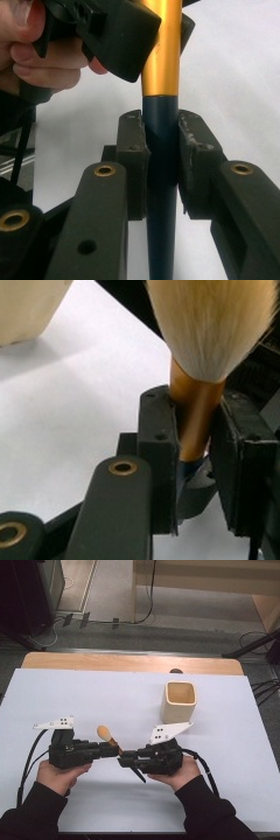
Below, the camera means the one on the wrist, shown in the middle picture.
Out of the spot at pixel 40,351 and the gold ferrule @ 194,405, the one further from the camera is the spot at pixel 40,351.
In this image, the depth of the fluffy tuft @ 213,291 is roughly 7 cm.
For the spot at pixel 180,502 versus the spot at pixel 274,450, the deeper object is the spot at pixel 180,502.
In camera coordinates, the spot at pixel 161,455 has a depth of 8 cm.
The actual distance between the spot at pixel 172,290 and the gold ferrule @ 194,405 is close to 3 cm.
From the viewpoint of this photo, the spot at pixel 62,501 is 24 cm away.
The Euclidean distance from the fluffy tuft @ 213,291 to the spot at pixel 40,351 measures 29 cm.
